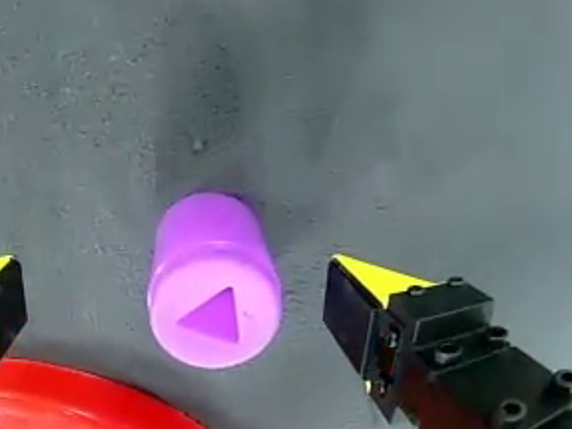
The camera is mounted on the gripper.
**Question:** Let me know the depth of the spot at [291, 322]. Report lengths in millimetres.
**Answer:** about 150 millimetres

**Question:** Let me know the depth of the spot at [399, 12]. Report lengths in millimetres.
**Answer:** about 130 millimetres

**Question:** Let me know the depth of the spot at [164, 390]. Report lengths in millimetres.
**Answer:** about 150 millimetres

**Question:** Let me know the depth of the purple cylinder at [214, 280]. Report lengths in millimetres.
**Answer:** about 88 millimetres

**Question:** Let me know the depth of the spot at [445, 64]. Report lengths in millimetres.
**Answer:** about 137 millimetres

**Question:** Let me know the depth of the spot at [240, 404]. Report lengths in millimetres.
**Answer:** about 157 millimetres

